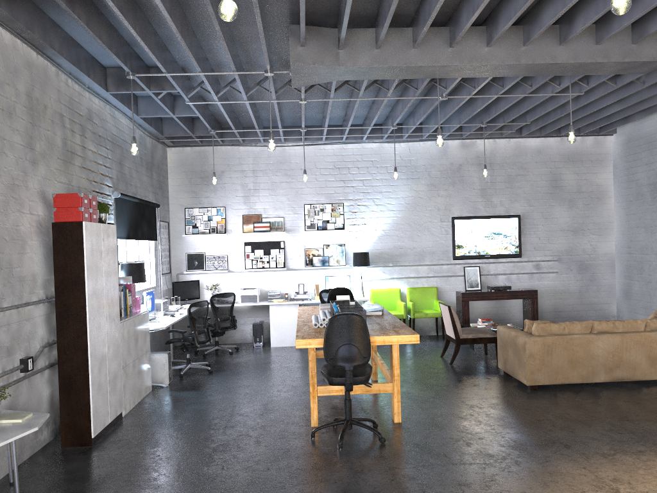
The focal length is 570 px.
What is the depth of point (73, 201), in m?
5.18
